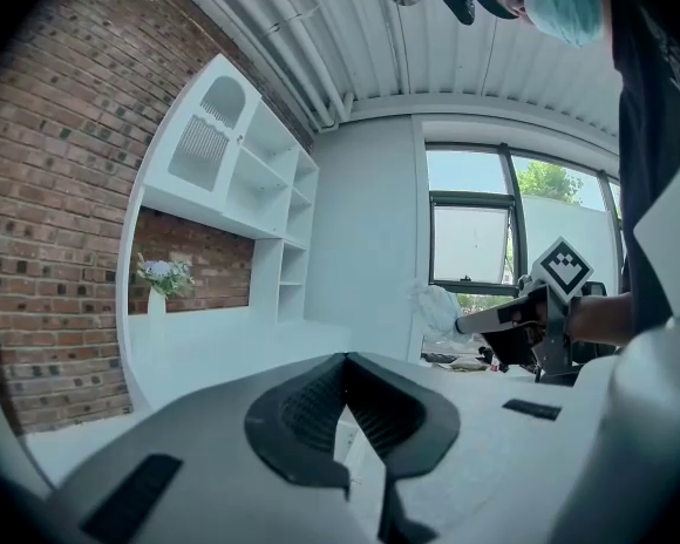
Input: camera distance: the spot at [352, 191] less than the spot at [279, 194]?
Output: No.
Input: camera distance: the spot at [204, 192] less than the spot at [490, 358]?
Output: Yes.
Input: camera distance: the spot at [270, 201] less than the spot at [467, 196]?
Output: Yes.
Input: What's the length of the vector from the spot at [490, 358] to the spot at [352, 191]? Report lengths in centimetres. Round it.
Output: 190 centimeters.
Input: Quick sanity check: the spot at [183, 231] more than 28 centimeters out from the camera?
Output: Yes.
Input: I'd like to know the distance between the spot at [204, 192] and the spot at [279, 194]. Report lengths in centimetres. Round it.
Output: 54 centimeters.
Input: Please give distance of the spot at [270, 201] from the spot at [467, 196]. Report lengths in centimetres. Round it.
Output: 173 centimeters.
